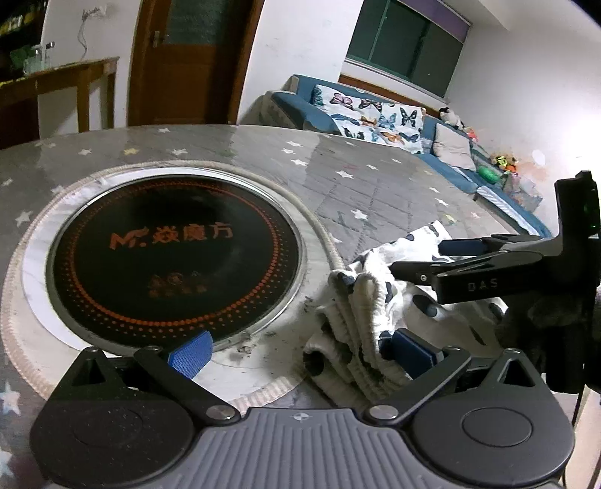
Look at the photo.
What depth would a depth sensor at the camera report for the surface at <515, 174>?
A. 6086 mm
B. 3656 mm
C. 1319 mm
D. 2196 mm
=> D. 2196 mm
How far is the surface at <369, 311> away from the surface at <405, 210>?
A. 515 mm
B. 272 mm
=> B. 272 mm
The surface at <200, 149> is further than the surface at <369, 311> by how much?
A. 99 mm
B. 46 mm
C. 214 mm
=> C. 214 mm
